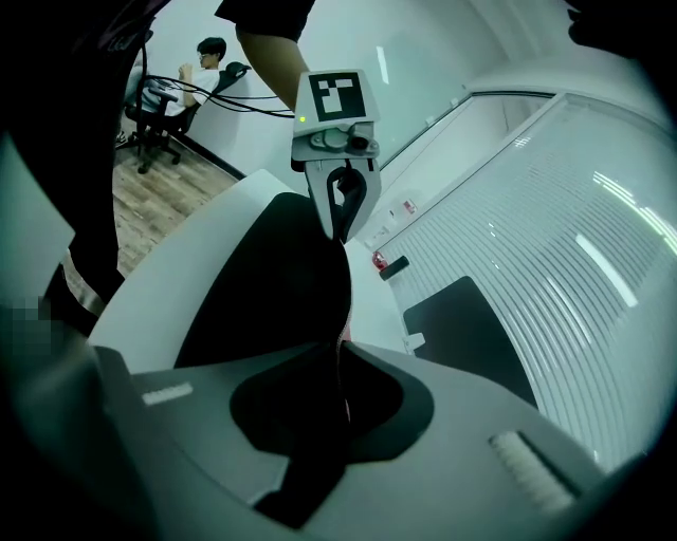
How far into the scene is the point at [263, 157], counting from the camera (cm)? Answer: Along the camera's viewing axis, the point at [263, 157] is 143 cm out.
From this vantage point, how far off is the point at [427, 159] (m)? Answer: The point at [427, 159] appears at a camera distance of 1.44 m.
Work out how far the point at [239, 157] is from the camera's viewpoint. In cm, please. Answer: From where the picture was taken, the point at [239, 157] is about 141 cm away.
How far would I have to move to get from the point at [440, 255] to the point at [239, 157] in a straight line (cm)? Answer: The point at [440, 255] and the point at [239, 157] are 205 cm apart.
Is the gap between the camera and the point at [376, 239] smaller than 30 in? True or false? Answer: false
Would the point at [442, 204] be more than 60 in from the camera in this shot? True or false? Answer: false
